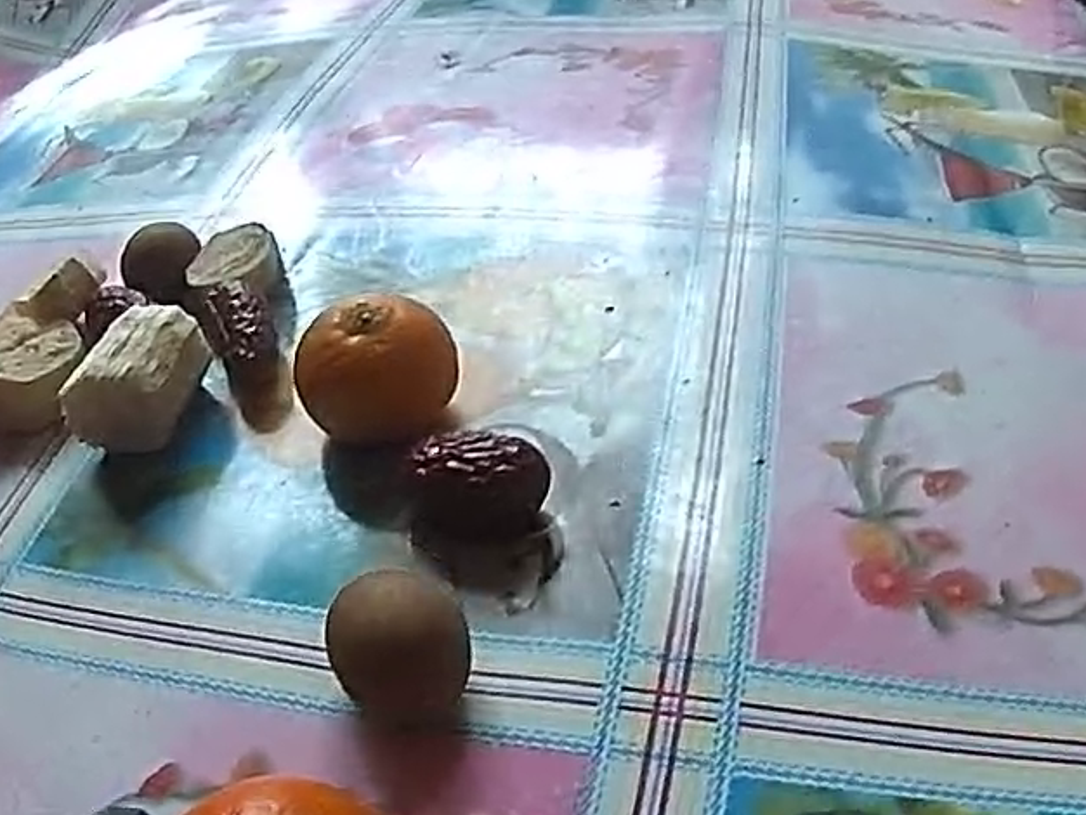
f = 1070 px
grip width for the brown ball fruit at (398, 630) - 2.3 cm.
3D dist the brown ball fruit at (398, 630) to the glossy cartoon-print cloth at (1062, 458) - 14.1 cm.
